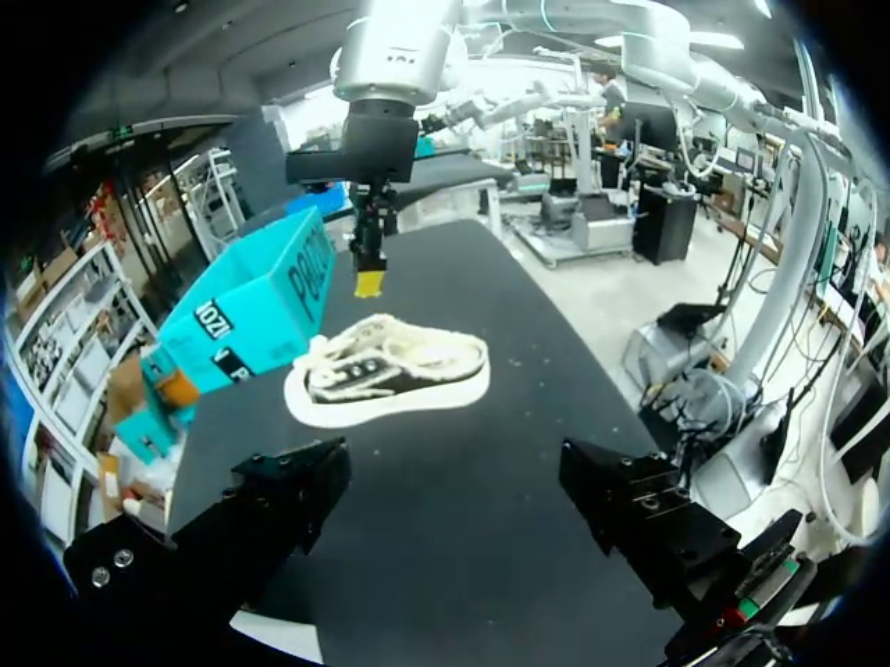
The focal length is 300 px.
**How far is the shoebox at column 248, row 316 from me, looking through this camera, in centimeters? A rough figure will do. Number only.**
36

**Does the shoe at column 384, row 367 stretch wider than 30 cm? Yes or no?**
no

